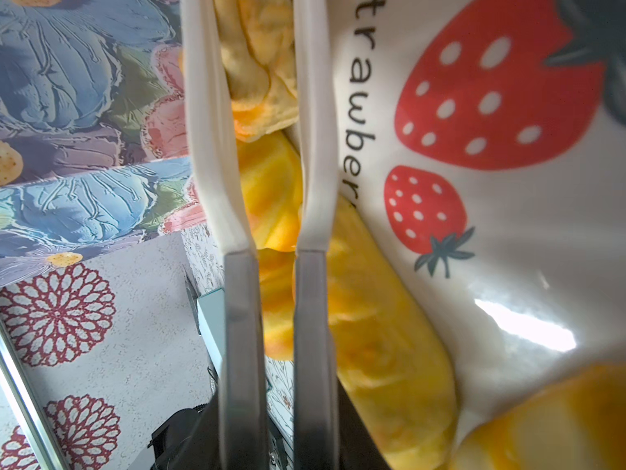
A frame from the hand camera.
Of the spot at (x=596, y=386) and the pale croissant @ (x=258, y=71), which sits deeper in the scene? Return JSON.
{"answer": "pale croissant @ (x=258, y=71)"}
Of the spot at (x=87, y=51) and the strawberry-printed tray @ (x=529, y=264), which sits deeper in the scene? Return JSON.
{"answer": "spot at (x=87, y=51)"}
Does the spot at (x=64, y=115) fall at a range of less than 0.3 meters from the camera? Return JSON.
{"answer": true}
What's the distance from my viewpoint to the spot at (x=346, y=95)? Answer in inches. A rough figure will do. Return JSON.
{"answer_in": 5}
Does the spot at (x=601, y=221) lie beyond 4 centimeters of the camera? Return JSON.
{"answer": true}
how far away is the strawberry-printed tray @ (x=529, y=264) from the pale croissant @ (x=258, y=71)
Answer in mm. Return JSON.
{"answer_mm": 107}
